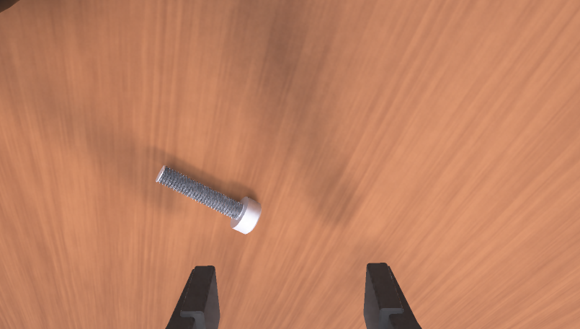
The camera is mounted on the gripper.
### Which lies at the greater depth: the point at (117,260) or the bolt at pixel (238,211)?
the point at (117,260)

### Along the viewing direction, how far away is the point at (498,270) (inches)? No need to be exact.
6 inches

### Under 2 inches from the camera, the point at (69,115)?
no

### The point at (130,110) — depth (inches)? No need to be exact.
5 inches

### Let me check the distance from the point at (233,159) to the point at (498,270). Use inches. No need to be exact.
4 inches

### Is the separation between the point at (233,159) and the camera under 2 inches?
no

